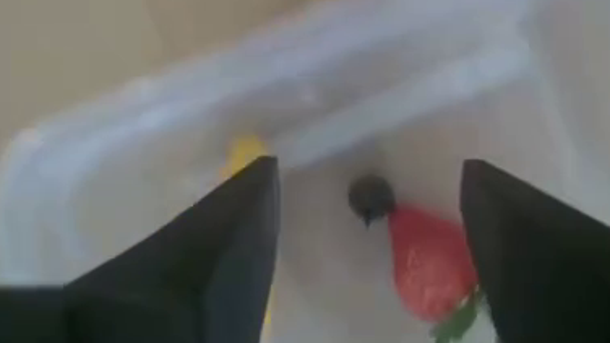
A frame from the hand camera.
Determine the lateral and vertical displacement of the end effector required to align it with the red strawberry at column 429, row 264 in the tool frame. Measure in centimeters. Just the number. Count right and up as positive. [2.4, -5.1]
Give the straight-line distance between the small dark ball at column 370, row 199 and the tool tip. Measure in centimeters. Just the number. 6.9
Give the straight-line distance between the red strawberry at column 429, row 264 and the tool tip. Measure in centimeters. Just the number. 7.2
